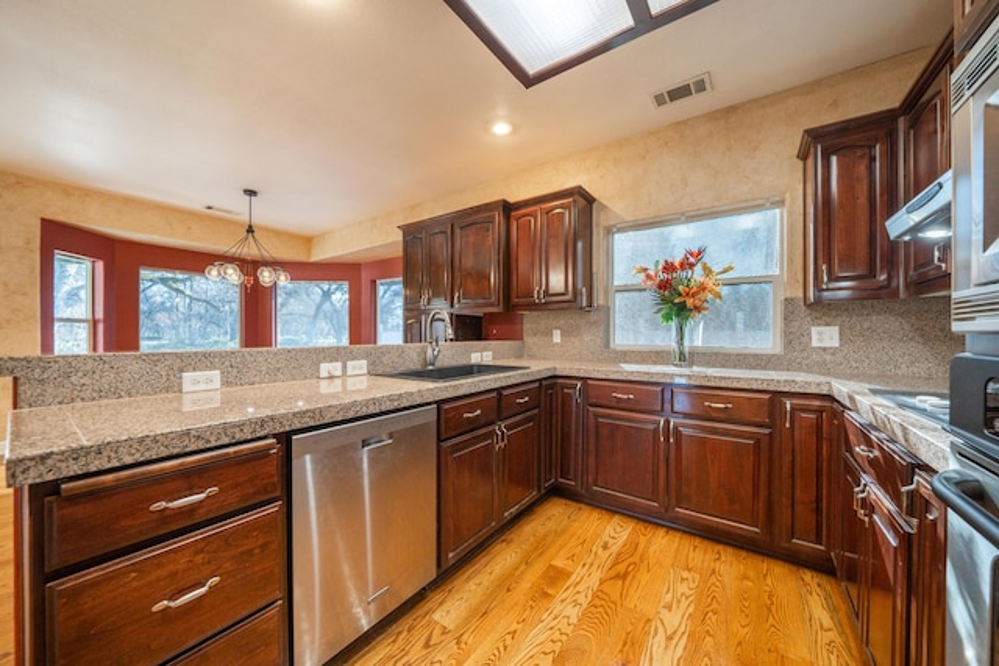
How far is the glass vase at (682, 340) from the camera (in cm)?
244.5
